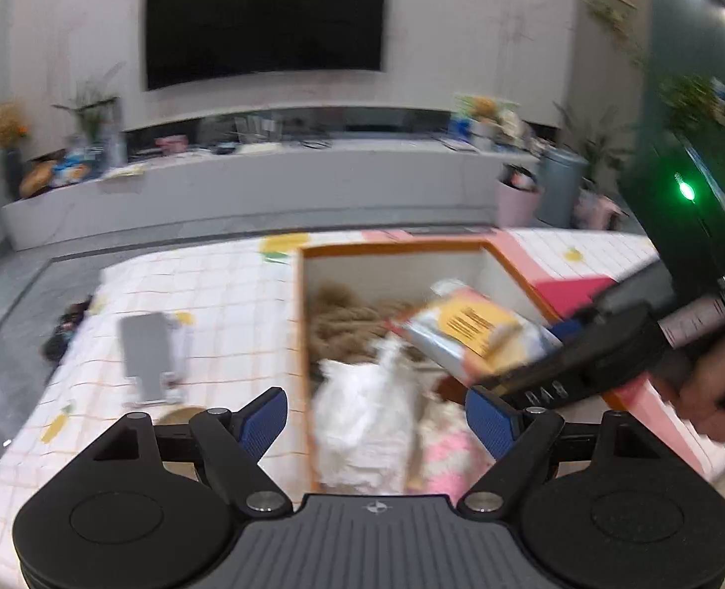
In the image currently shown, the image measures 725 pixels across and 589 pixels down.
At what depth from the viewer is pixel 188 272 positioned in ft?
1.706

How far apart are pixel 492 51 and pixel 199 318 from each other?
201.2 centimetres

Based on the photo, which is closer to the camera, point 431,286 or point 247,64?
point 431,286

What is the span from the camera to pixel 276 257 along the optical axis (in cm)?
55.9

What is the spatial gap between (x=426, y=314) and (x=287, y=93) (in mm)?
1759

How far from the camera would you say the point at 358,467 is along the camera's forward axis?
21.2 cm

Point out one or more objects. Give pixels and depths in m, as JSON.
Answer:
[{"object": "box", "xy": [399, 248], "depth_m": 0.371}, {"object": "long TV bench", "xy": [274, 181], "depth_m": 1.640}, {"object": "white bag", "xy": [364, 420], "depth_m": 0.234}]

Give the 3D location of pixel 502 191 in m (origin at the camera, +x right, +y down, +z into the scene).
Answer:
(0.625, -0.466, 1.549)

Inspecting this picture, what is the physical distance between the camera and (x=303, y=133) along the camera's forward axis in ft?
5.835

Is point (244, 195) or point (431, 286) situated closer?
point (431, 286)

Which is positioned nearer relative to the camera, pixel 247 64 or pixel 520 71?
pixel 247 64

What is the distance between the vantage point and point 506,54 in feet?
5.353

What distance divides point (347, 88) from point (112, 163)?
4.261ft

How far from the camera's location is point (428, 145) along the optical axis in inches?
69.83

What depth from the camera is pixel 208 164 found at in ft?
5.032

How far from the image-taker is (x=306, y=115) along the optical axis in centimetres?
172.9

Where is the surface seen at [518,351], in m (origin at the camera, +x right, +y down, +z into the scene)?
(0.101, 0.036, 0.226)

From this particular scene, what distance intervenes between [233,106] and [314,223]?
760mm
